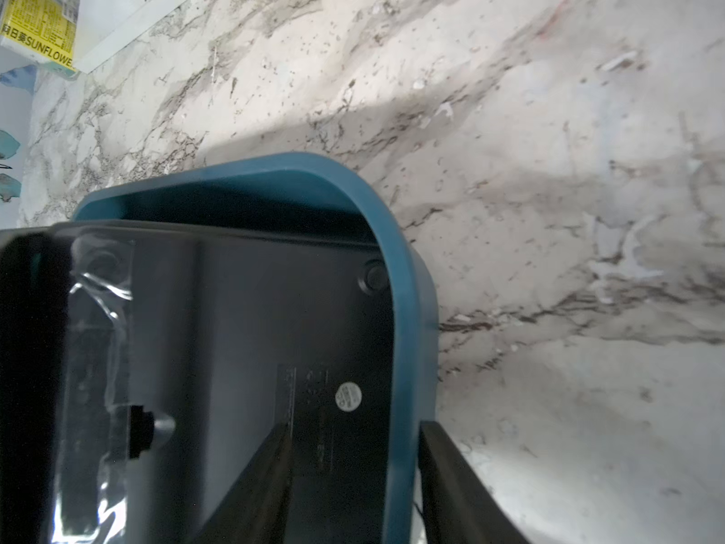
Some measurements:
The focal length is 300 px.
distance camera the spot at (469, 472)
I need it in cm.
7.5

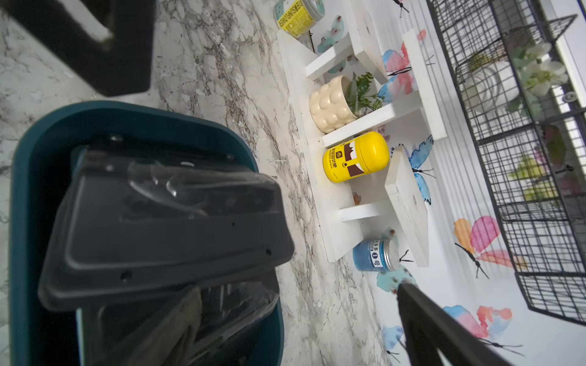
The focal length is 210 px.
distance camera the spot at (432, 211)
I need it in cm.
44.7

